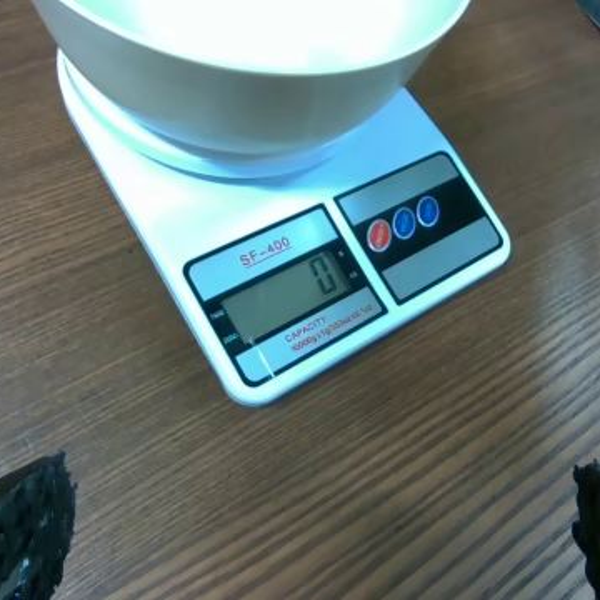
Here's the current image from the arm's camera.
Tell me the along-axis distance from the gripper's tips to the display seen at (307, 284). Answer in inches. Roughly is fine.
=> 5
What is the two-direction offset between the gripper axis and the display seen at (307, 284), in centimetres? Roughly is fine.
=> 1 to the left / 2 down
